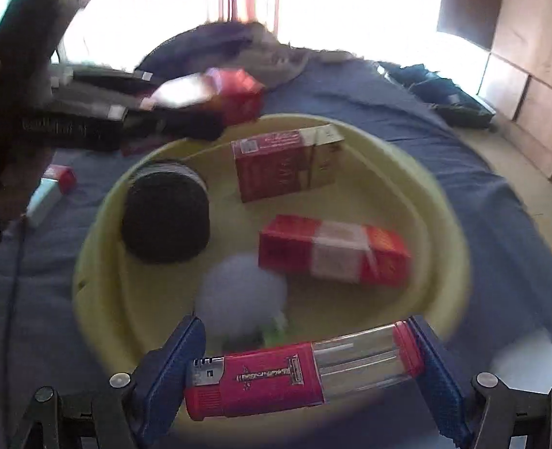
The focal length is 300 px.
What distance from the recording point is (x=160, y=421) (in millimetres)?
65

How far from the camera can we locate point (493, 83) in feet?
4.342

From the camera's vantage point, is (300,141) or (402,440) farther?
(300,141)

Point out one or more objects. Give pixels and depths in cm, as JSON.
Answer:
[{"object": "yellow basin", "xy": [444, 218], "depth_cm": 24.2}]

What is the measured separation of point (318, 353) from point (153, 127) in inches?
5.25

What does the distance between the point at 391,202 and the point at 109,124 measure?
0.244m

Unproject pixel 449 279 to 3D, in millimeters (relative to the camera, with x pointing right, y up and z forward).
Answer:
(136, -43, 208)

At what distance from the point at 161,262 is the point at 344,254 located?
0.148 meters

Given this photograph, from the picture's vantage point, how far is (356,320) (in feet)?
0.674

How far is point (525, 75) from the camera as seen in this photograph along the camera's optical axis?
1068mm

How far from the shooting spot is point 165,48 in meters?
0.543

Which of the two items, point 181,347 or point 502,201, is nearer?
point 181,347

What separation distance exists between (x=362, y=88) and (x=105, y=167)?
0.459 meters

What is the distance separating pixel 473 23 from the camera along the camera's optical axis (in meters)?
1.313

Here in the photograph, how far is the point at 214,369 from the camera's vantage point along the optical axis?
0.087 m

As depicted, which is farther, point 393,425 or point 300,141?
point 300,141

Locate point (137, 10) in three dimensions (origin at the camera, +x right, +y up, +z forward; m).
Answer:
(-0.802, 1.190, 1.246)

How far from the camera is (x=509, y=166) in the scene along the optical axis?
119.4 centimetres
